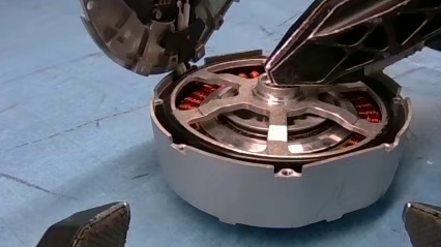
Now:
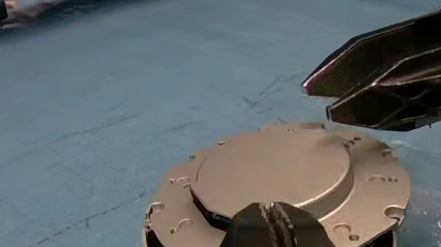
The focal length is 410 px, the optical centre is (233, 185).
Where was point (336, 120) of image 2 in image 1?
moved
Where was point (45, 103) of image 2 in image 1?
[62, 32]
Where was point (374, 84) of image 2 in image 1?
moved
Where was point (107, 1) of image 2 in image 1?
out of view
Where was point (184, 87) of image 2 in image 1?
hidden
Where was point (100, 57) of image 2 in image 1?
out of view
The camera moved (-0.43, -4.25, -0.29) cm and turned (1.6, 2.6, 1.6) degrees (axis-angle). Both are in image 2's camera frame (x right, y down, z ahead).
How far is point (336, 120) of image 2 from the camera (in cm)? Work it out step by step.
In image 1: it moved, so can't triangulate
Depth by eye ≈ 15.0 cm
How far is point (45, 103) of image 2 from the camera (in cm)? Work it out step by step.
In image 1: (62, 32)
Lens distortion: small
With the camera's turn undone = (62, 32) rotated by (-1.6, -2.6, -1.6) degrees = (37, 47)
Shift in y = 47 − 103 = -56 px
Pixels from centre = 47 − 185 = -138 px
Depth = (focal length × move down − pixels from centre × move ahead) ÷ shift = (410 × (-4.25) − (-138) × (-0.29)) ÷ (-56) = (-1742.5 − 40.02) ÷ (-56) = -1782.52 ÷ (-56) = 31.8 cm
